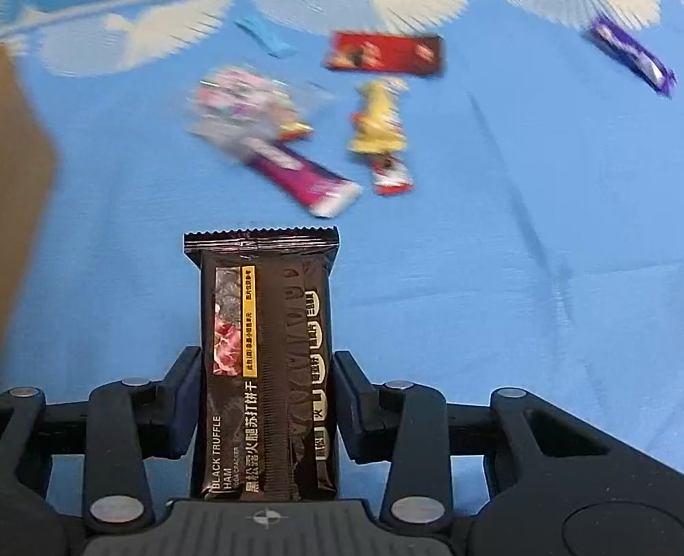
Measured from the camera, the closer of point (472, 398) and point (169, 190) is point (472, 398).
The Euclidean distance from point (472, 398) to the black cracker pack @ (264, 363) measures 16 centimetres.
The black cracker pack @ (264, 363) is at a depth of 14 centimetres.
